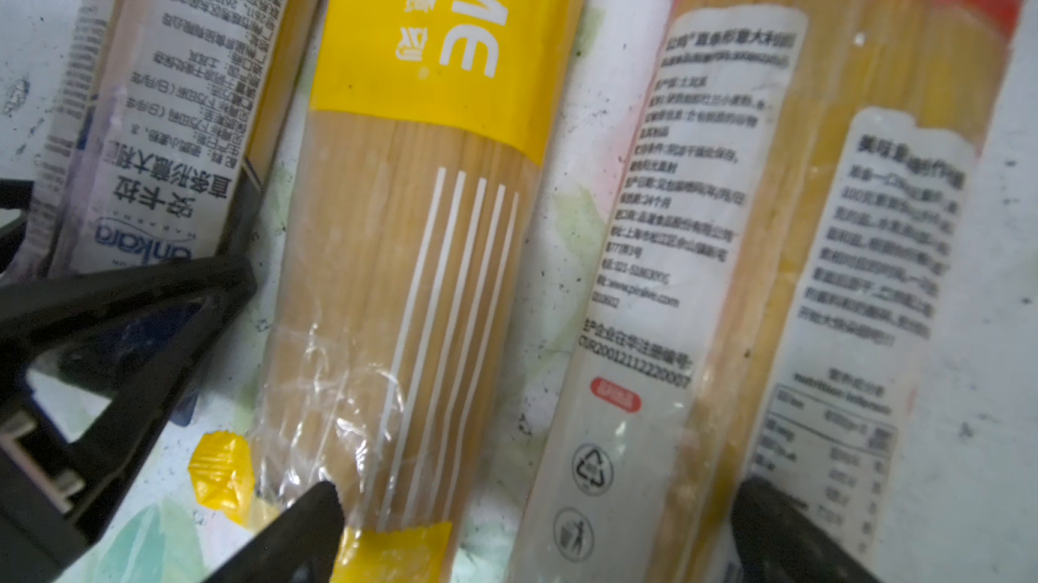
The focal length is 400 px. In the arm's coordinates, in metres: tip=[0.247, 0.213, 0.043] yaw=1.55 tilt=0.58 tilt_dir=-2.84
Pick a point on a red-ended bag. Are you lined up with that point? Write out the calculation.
Red-ended bag: pixel (783, 205)
Spot straight below the gripper: (541, 485)
Error right in the picture ≈ 0.059 m
Error up in the picture ≈ 0.064 m
Picture right, in the arm's axes = (cos(yaw), sin(yaw)) = (cos(1.55), sin(1.55)) = (0.021, 1.000)
Picture up, in the arm's axes = (-sin(yaw), cos(yaw)) = (-1.000, 0.021)
Move = error right * picture right + error up * picture up = 0.059 * (0.021, 1.000) + 0.064 * (-1.000, 0.021) = (-0.063, 0.060) m
Target = tip + move = (0.247, 0.213) + (-0.063, 0.060) = (0.184, 0.273) m
Length of the move = sqrt((-0.063)^2 + 0.060^2) = 0.087 m
Lined up (within 0.02 m)? 0.087 >= 0.02, so no
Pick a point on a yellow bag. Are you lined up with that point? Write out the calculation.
Yellow bag: pixel (421, 205)
Spot straight below the gripper: (541, 485)
Error right in the picture ≈ -0.030 m
Error up in the picture ≈ 0.068 m
Picture right, in the arm's axes = (cos(yaw), sin(yaw)) = (cos(1.55), sin(1.55)) = (0.021, 1.000)
Picture up, in the arm's axes = (-sin(yaw), cos(yaw)) = (-1.000, 0.021)
Move = error right * picture right + error up * picture up = -0.030 * (0.021, 1.000) + 0.068 * (-1.000, 0.021) = (-0.069, -0.029) m
Target = tip + move = (0.247, 0.213) + (-0.069, -0.029) = (0.178, 0.184) m
Length of the move = sqrt((-0.069)^2 + (-0.029)^2) = 0.075 m
Lined up (within 0.02 m)? 0.075 >= 0.02, so no
